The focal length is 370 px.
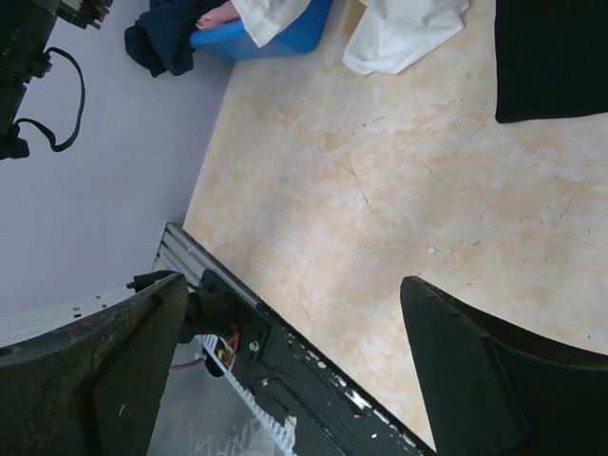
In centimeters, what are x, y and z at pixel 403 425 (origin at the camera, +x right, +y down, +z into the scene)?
(9.7, 18.9, 35.9)

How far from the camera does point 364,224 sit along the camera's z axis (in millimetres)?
431

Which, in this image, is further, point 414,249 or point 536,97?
point 414,249

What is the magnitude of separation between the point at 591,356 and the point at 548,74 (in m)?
0.319

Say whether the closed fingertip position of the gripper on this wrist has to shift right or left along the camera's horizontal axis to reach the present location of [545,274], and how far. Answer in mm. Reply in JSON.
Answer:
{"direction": "right", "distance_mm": 197}

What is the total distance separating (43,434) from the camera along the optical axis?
0.065 metres

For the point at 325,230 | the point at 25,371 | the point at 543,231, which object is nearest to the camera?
the point at 25,371

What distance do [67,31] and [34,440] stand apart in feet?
2.346

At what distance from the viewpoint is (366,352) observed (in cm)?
40.3

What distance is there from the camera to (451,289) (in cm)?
34.7

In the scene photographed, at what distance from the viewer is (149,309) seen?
0.111 meters

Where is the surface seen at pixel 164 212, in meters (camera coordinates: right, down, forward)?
(-0.296, -0.040, 0.790)

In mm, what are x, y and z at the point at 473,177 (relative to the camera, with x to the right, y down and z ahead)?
(160, -51, 348)

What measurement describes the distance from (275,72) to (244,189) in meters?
0.197

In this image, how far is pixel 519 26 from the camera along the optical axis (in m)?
0.330

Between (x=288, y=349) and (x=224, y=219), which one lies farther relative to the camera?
(x=224, y=219)

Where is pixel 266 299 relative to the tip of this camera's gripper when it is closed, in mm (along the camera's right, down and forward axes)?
(-50, 78, 384)

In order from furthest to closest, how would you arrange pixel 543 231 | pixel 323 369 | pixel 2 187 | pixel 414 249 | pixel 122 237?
pixel 122 237
pixel 2 187
pixel 323 369
pixel 414 249
pixel 543 231

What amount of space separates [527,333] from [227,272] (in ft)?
1.830

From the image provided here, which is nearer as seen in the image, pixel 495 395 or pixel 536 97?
pixel 495 395

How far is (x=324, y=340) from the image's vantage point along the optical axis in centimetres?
44.7

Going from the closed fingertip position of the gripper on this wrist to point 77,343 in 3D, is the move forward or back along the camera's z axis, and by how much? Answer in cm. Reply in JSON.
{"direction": "back", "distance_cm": 7.0}

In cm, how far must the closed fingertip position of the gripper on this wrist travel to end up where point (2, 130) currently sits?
25.1

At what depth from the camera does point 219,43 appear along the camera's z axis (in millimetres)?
570

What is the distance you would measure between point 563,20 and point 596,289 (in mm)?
218

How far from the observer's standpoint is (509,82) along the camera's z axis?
0.330m

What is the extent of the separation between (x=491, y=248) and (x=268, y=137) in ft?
1.257
